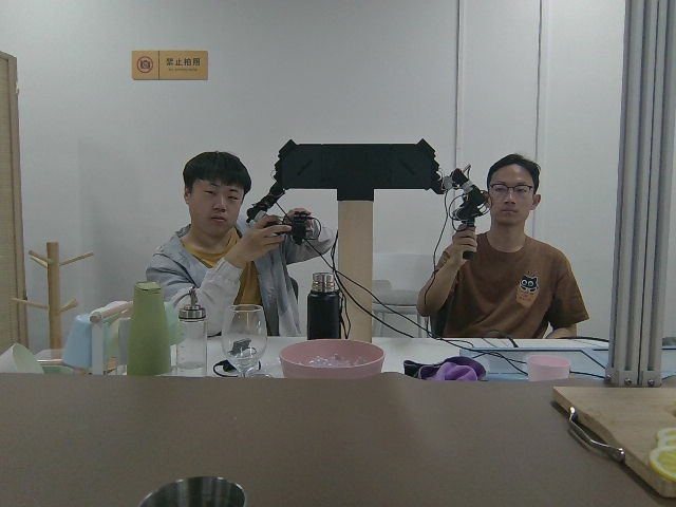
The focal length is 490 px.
Prompt: Compute the norm of the vector from the surface at [209, 123] to the surface at [129, 485].
Response: Around 2.39 m

Prompt: Please identify which of the surface at [129, 485] and the surface at [209, 123] is nearest the camera.
Response: The surface at [129, 485]

Prompt: Depth estimate for the surface at [468, 294], please.
Response: Around 1.70 m

